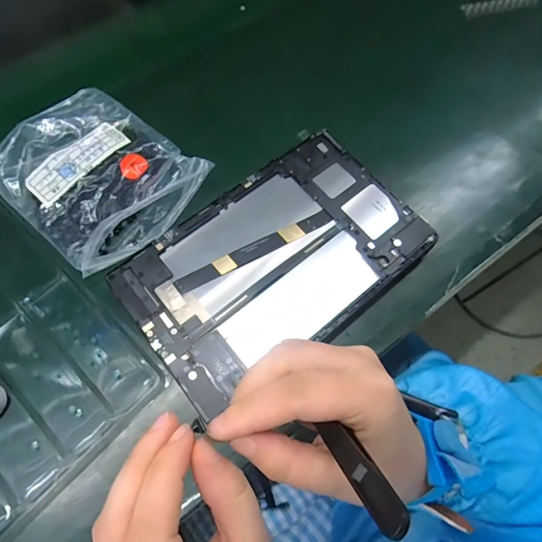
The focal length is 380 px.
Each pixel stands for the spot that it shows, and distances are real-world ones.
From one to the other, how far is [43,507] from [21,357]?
0.110 metres

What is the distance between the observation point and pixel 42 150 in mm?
357

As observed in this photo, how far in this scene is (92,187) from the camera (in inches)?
13.72

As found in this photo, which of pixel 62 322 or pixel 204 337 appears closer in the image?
pixel 204 337

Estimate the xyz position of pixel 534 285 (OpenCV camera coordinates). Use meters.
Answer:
(0.740, 0.041, 1.060)

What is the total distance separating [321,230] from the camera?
32.2 cm

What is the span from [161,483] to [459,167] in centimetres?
38.1

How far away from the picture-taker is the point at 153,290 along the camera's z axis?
29.8cm

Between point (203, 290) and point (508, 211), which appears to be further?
point (508, 211)

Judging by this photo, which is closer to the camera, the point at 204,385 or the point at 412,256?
the point at 204,385

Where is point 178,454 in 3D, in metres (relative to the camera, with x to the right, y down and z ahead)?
(-0.035, 0.069, 0.141)

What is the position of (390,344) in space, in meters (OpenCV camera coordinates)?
(0.100, 0.061, 0.317)

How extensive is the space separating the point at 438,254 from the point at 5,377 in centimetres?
37.4

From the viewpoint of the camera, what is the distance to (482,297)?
1.129m

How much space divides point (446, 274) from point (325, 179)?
0.137m

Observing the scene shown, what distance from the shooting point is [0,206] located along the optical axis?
0.352m

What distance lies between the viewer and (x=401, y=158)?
37.9 cm

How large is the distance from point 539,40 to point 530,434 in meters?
0.630

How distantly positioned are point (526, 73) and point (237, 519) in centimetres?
78.1

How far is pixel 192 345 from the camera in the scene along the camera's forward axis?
11.07 inches

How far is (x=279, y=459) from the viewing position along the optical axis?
154 mm
